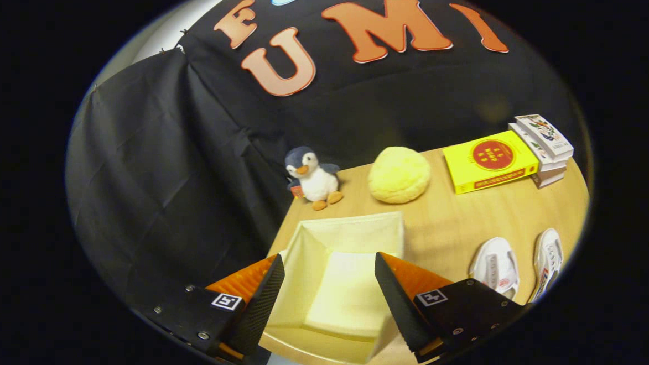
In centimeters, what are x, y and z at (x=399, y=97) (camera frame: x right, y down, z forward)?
(25.0, -33.1, 51.1)

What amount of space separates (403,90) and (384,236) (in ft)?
1.72

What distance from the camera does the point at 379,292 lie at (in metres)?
0.27

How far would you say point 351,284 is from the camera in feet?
1.04

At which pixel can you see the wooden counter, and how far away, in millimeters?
(465,215), 317 millimeters

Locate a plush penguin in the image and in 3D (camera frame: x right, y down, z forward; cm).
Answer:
[312, 178], at (-3.5, -1.2, 54.4)

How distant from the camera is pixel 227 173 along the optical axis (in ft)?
2.72

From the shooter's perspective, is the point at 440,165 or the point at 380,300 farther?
the point at 440,165

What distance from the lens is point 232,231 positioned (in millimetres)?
818

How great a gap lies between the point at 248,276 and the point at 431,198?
448 mm

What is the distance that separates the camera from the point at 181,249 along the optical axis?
0.58 metres

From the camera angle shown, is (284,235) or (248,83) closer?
(284,235)

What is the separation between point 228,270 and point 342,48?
1.20m

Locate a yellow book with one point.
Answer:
(489, 160)

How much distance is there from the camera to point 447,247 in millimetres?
286

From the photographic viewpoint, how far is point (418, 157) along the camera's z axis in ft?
1.31

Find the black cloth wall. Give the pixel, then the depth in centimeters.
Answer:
[177,170], 62.9 centimeters

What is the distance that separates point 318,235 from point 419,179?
0.878ft

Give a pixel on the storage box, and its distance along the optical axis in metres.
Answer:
(348, 228), 0.300 metres

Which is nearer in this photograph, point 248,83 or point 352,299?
point 352,299

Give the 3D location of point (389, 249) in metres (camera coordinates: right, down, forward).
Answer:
(0.128, 0.151, 0.319)

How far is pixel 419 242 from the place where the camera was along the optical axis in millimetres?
334
